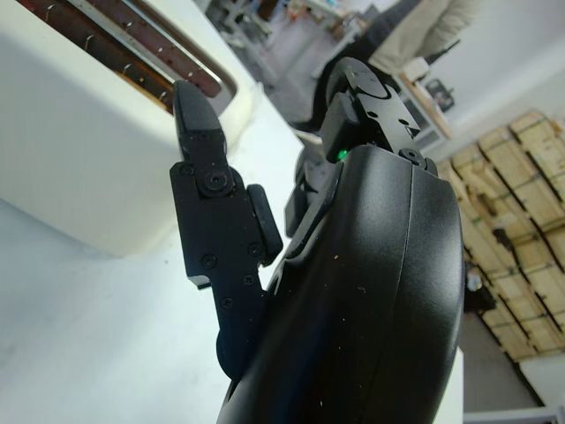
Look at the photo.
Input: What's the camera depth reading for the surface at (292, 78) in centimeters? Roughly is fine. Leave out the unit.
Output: 228
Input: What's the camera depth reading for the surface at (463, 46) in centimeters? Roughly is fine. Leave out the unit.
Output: 259
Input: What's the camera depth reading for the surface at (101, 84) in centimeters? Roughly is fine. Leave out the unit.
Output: 13
